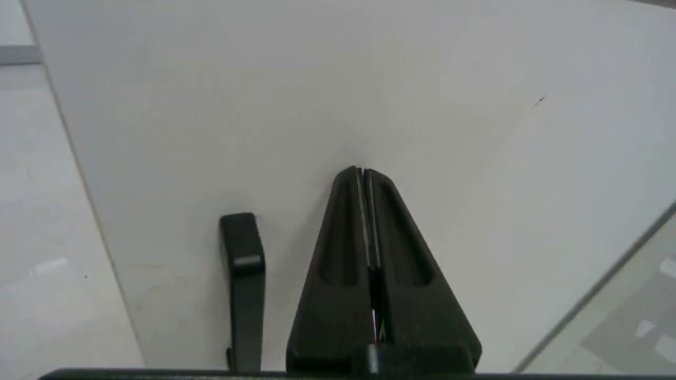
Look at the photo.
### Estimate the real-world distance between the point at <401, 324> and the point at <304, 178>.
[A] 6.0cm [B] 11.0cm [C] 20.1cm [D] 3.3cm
A

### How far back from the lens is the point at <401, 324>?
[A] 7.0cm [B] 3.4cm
A

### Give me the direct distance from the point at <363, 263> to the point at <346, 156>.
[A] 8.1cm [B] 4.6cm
B

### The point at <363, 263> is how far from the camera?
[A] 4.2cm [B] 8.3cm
B

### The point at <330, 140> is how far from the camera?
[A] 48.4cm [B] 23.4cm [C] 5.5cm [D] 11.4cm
D

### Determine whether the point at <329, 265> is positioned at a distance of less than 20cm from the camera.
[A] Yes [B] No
A

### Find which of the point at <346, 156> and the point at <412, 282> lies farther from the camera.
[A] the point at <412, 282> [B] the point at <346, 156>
B

